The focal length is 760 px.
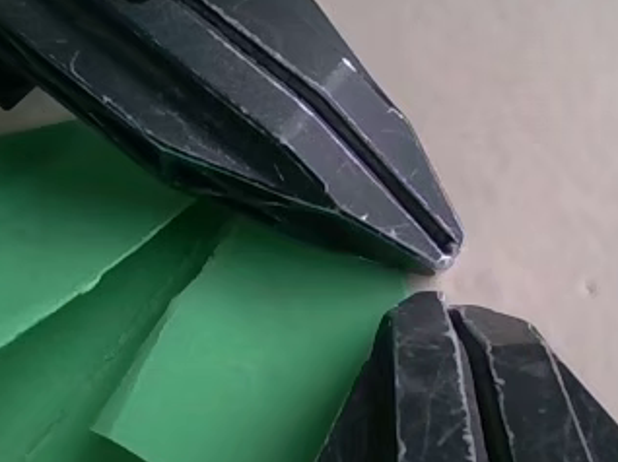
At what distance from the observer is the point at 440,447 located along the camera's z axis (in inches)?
2.56

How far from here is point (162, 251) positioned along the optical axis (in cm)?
11.6

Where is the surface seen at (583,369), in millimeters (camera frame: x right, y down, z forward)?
(37, 19, 98)

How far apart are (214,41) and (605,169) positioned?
0.059m

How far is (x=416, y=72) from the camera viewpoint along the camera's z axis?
0.126 m

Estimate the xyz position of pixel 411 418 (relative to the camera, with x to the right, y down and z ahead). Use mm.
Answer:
(9, 17, 68)

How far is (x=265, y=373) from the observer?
0.100m

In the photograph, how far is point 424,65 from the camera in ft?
0.414

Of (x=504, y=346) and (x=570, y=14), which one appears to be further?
(x=570, y=14)

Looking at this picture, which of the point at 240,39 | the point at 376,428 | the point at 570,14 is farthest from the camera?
the point at 570,14

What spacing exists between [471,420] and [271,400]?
0.116 ft

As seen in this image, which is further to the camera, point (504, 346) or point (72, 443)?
point (72, 443)

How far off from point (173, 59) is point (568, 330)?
62mm

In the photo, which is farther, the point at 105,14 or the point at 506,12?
the point at 506,12

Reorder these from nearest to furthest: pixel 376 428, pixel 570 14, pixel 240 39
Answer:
1. pixel 376 428
2. pixel 240 39
3. pixel 570 14

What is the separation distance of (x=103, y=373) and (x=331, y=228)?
0.038 metres

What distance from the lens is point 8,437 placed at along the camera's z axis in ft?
0.350

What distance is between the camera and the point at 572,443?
65 millimetres

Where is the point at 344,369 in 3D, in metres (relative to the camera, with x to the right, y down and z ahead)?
(0.005, 0.018, 0.100)

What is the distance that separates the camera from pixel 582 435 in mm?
66

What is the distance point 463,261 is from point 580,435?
0.045 m

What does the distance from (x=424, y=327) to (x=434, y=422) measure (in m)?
0.020

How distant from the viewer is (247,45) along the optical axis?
9.7 cm
